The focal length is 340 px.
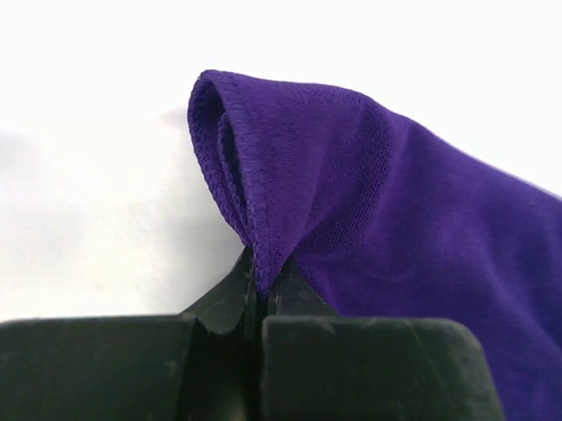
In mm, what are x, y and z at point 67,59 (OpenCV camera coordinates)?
(-100, -72, 157)

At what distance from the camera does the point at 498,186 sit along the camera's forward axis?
17.0 centimetres

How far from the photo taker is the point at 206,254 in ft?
0.611

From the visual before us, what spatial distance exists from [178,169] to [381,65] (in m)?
0.118

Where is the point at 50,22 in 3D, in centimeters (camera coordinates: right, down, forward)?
(-10.4, -8.7, 15.2)

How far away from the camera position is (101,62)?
6.25 inches

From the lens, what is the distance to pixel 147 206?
177mm

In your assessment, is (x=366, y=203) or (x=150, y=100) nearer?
(x=366, y=203)

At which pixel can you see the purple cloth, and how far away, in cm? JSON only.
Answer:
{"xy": [395, 228], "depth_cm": 15.4}

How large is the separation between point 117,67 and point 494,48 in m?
0.194

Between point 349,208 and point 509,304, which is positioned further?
point 509,304

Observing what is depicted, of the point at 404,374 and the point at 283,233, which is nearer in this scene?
the point at 404,374

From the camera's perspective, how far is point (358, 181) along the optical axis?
13.7cm

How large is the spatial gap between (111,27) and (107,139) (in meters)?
0.051

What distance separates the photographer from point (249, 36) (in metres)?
0.165

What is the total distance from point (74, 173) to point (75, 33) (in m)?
0.064

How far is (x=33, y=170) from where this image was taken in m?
0.165

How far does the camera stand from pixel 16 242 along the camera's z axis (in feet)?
0.562
